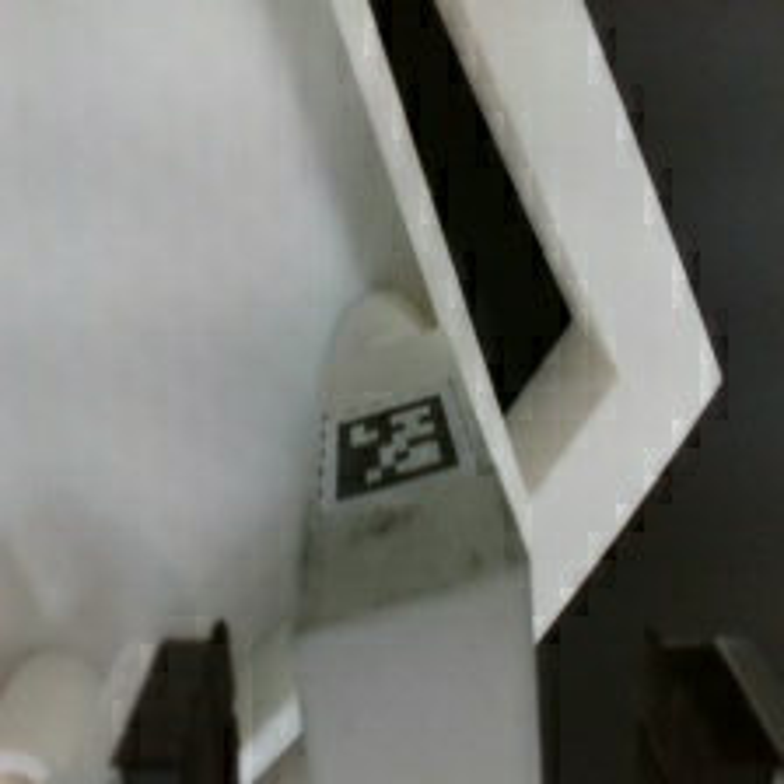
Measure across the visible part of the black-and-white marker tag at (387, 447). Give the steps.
Physical span ≈ 2.5 cm
Edge pixels: (323, 465), (465, 426)
Apparent span = √((465 − 323)² + (465 − 426)²) = 147 px
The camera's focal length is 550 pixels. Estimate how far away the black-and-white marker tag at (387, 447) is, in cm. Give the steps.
Depth = focal length × physical span ÷ apparent span = 550 × 2.5 ÷ 147 = 9.4 cm
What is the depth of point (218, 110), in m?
0.140
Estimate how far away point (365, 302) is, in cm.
15.0
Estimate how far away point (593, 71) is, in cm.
12.1
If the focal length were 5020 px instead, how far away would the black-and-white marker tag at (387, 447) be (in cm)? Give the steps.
Depth = focal length × physical span ÷ apparent span = 5020 × 2.5 ÷ 147 = 85.4 cm
